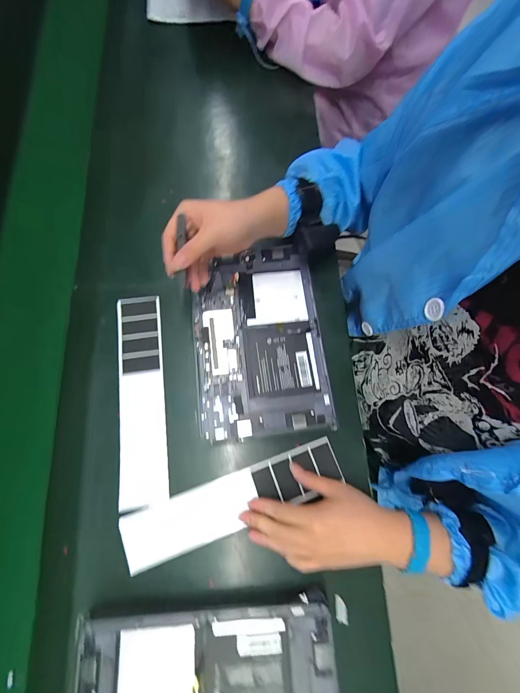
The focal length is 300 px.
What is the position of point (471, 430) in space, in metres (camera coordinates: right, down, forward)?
(0.179, 0.071, 0.255)

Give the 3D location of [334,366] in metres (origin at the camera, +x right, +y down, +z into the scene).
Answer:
(0.113, 0.030, 0.454)

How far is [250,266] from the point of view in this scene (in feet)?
1.406

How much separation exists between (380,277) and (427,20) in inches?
23.81

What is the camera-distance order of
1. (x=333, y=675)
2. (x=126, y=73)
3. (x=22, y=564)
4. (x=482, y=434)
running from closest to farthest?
1. (x=482, y=434)
2. (x=333, y=675)
3. (x=126, y=73)
4. (x=22, y=564)

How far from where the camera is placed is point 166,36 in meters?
0.623

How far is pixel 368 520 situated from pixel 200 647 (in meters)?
0.213

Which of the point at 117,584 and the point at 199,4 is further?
the point at 199,4

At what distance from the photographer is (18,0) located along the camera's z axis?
687 millimetres

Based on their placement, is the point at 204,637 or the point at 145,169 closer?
the point at 204,637

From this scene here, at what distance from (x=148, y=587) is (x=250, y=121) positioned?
2.457ft

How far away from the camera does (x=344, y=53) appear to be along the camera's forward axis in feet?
1.750

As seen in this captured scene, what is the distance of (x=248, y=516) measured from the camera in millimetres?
354

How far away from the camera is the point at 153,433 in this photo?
1.275 feet

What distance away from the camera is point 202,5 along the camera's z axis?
55.9 cm

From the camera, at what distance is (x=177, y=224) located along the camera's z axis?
13.52 inches

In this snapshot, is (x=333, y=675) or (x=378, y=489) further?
(x=378, y=489)

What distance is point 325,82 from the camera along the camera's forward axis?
575 millimetres

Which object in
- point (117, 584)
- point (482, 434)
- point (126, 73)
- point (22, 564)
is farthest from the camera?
point (22, 564)

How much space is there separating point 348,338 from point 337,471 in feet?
0.633

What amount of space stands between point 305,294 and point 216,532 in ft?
1.052

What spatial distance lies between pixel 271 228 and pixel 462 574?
0.431 metres

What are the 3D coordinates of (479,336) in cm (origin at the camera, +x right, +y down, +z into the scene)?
(17.5, -0.8, 24.0)
